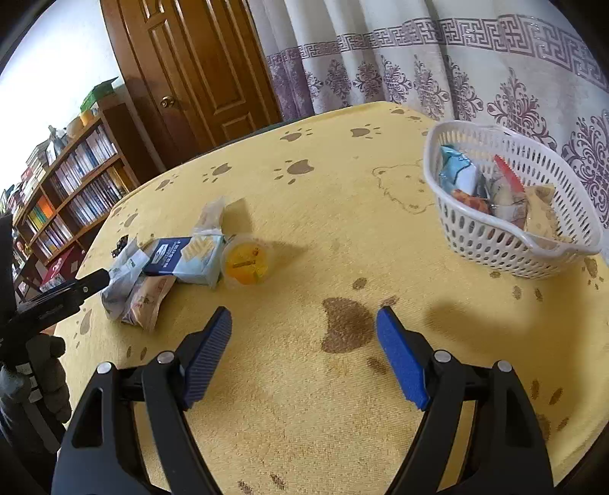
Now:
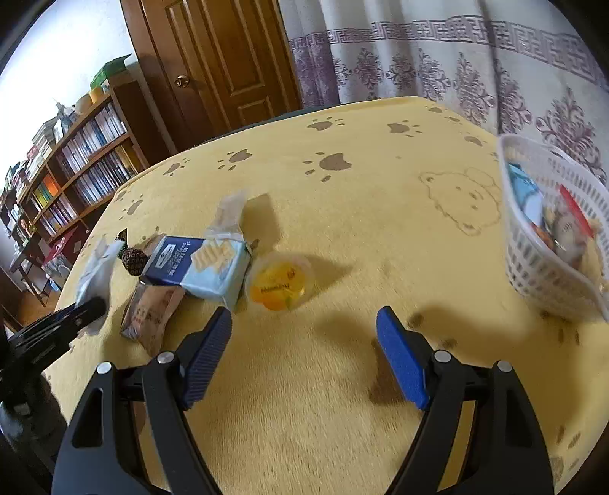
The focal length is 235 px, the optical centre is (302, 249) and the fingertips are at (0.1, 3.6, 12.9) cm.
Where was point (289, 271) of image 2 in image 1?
[254, 250]
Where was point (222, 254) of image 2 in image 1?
[206, 246]
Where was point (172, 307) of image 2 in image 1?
[165, 291]
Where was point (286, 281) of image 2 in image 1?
[252, 258]
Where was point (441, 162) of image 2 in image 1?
[395, 157]
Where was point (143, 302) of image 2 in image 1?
[141, 290]
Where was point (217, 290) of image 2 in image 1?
[201, 272]
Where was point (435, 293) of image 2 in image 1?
[378, 261]
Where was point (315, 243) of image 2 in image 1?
[279, 232]
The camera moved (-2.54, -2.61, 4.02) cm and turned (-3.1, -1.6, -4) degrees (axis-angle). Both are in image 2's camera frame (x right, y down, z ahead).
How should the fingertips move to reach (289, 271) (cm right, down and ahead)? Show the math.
Match in image 1: (254, 250)
Lens distortion: small
Without the rotation = (254, 250) rotated by (3.1, 1.6, 4) degrees = (261, 234)
Parallax in y = 234 - 271 = -37 px
Pixels from centre = 234 - 249 = -15 px
Depth = (focal length * move down - pixels from centre * move ahead) / parallax = (235 * (-2.61) - (-15) * 4.02) / (-37) = (-613.35 - (-60.3)) / (-37) = -553.05 / (-37) = 14.9 cm
Right of the camera = (x - centre x) * depth / focal length = (289 - 302) * 14.9 / 235 = -0.8 cm
Down from the camera = (y - centre y) * depth / focal length = (271 - 249) * 14.9 / 235 = 1.4 cm
Offset = (right, down, depth) - fingertips = (-0.8, 1.4, 14.9) - (0.1, 3.6, 12.9) = (-0.9, -2.2, 2.0) cm
Between the fingers? no
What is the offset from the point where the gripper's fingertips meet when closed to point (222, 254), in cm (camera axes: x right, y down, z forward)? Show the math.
Match in image 1: (206, 246)
Lens distortion: small
Without the rotation = (206, 246) rotated by (3.1, 1.6, 4) degrees = (214, 227)
Parallax in y = 227 - 254 = -27 px
Pixels from centre = 227 - 249 = -22 px
Depth = (focal length * move down - pixels from centre * move ahead) / parallax = (235 * (-2.61) - (-22) * 4.02) / (-27) = (-613.35 - (-88.44)) / (-27) = -524.91 / (-27) = 19.4 cm
Right of the camera ~ -6.8 cm
Down from the camera ~ 0.5 cm
Offset = (right, down, depth) - fingertips = (-6.8, 0.5, 19.4) - (0.1, 3.6, 12.9) = (-6.9, -3.1, 6.5) cm
Between the fingers? no
